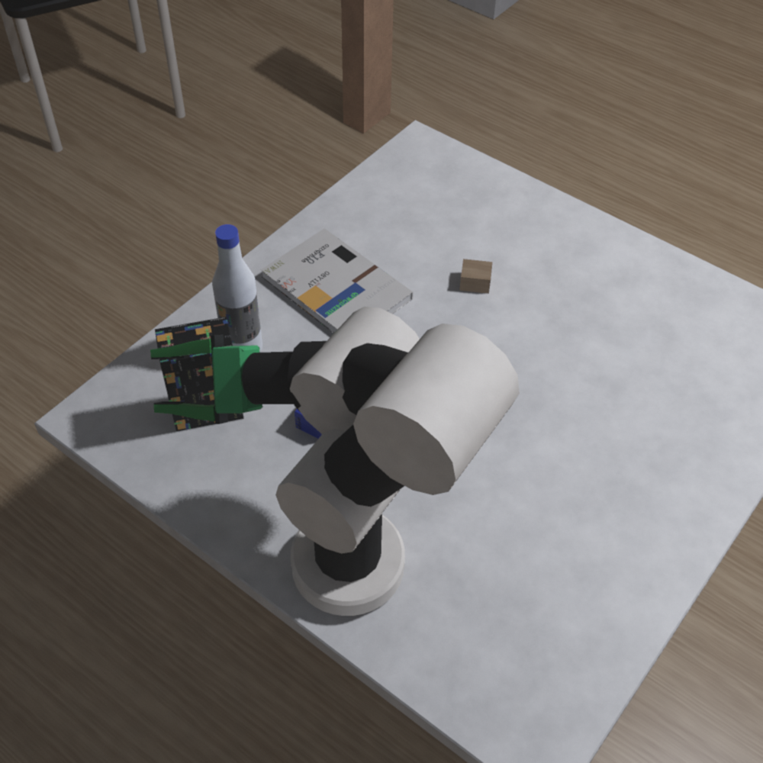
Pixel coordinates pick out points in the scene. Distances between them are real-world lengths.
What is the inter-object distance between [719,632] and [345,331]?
1.310 metres

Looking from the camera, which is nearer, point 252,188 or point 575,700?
point 575,700

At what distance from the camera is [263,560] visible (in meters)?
1.315

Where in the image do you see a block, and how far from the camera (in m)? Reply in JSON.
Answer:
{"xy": [476, 275], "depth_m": 1.601}

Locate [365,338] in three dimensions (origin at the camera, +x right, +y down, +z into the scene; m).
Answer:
(-0.018, -0.047, 1.130)

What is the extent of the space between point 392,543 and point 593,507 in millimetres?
283

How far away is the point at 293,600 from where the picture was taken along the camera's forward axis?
128.0cm

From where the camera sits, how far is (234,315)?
1447mm

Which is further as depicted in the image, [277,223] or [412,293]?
[277,223]

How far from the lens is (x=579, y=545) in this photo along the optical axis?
1.336 meters

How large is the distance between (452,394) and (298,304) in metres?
0.728

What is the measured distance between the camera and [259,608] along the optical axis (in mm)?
2099

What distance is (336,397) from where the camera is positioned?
3.627 feet

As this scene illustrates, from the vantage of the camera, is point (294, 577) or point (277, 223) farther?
point (277, 223)

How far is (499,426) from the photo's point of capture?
57.27 inches

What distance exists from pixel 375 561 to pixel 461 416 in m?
0.406

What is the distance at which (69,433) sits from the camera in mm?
1437

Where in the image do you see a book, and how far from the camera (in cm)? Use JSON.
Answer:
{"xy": [333, 281], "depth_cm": 160.8}

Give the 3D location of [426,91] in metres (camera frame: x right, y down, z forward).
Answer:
(0.140, -0.911, 3.223)
